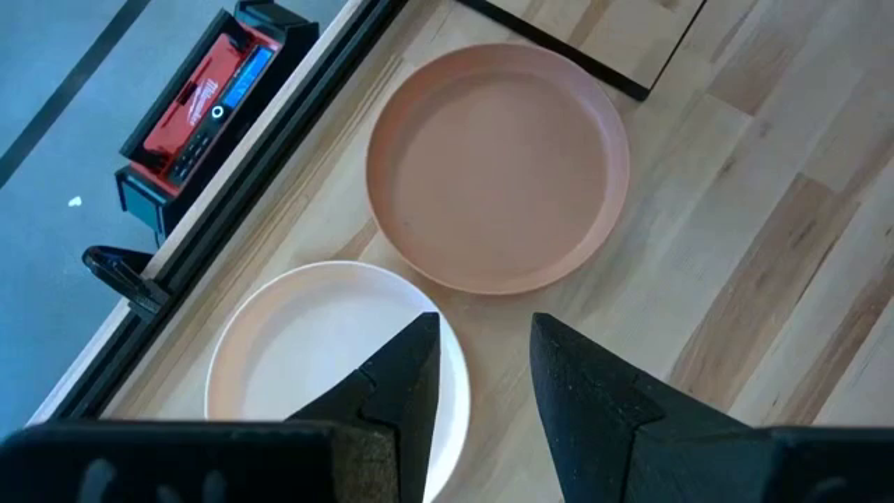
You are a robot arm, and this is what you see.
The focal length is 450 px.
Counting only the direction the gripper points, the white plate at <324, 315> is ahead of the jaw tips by 20.5 centimeters.
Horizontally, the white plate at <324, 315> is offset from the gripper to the left.
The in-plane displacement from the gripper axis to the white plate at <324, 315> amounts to 10.4 centimeters to the left and 10.1 centimeters down.
